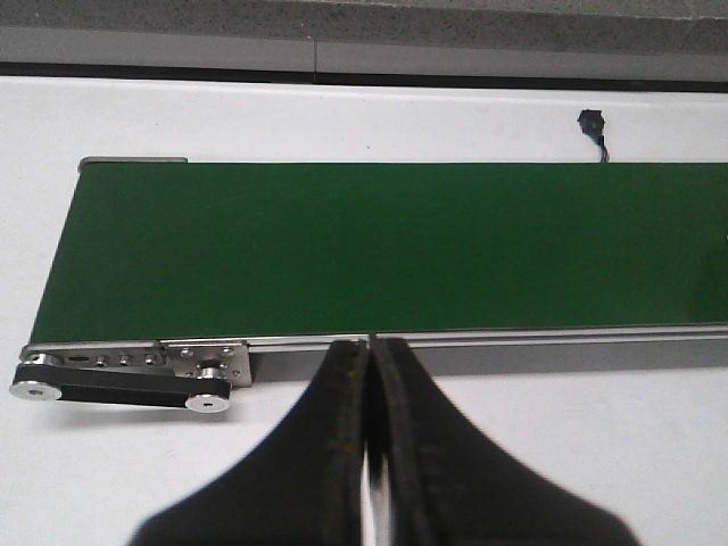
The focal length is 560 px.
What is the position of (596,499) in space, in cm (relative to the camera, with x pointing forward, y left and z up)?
(37.1, -15.3, -16.7)

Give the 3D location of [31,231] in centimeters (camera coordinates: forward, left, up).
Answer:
(45.9, 27.2, 1.3)

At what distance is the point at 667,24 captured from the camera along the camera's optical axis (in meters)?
0.544

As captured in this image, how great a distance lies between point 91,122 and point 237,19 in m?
0.170

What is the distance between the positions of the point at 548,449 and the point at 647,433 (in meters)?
0.074

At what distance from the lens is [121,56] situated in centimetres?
57.1

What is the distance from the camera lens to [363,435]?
3.48 inches

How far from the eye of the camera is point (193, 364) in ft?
1.164

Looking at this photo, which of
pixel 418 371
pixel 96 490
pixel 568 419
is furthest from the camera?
pixel 568 419

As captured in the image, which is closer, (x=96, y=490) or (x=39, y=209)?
(x=96, y=490)

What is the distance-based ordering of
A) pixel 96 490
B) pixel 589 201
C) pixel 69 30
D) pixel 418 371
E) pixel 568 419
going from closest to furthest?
pixel 418 371
pixel 96 490
pixel 568 419
pixel 589 201
pixel 69 30

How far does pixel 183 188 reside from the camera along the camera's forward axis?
411mm

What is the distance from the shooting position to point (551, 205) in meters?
0.424

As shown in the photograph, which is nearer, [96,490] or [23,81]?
[96,490]

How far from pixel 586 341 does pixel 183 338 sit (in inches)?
10.23

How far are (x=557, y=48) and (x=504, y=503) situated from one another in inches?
22.80

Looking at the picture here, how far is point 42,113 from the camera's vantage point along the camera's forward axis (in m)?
0.540

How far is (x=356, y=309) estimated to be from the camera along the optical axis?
1.183 ft

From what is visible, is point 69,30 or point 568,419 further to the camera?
point 69,30

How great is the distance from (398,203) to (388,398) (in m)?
0.331

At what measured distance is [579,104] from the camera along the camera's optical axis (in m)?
0.608

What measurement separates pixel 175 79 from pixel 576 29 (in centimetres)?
40.5

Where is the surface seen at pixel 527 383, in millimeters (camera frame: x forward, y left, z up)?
(415, -120, -101)
